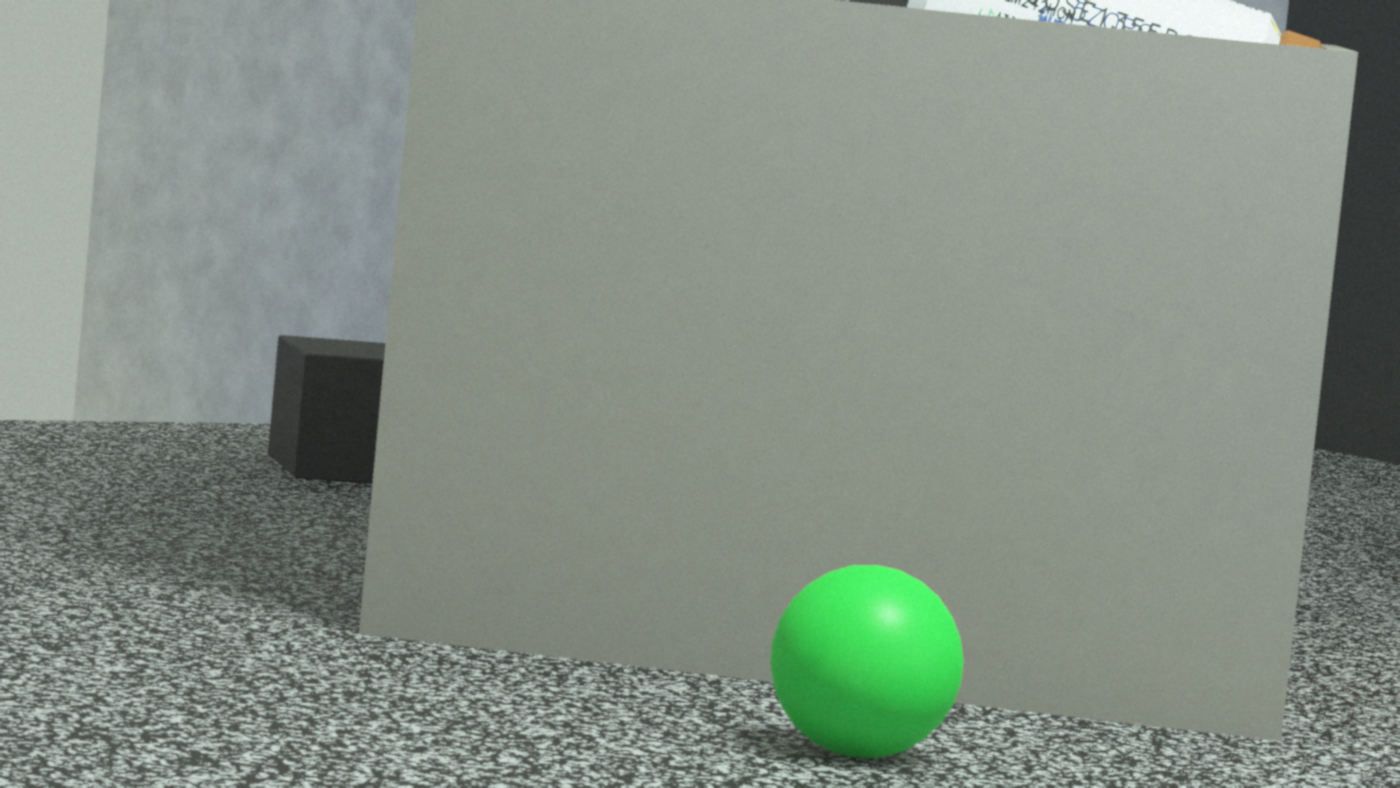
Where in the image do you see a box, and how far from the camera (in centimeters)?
(326, 408), 188.2 centimeters

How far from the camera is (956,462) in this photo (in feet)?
4.772

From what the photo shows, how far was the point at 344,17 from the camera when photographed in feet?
21.717

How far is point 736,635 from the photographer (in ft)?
4.815

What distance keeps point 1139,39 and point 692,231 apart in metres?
0.155

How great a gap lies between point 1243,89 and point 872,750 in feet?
0.844

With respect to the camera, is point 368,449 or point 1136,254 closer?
point 1136,254

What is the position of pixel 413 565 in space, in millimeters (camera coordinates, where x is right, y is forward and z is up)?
(-93, 1479, -56)

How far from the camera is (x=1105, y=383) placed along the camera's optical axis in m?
1.447

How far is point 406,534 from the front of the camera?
4.849 feet

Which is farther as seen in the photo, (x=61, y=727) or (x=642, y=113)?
(x=642, y=113)

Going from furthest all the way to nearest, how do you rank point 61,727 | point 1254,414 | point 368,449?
point 368,449 → point 1254,414 → point 61,727

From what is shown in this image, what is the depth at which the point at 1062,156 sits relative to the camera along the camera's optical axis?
144.2cm

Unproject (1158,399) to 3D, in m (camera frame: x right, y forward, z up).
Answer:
(0.146, 1.445, -0.002)

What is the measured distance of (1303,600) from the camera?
181.0cm

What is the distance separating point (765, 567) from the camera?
57.67 inches

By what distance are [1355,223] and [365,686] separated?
3.850ft

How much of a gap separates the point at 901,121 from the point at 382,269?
5145 millimetres
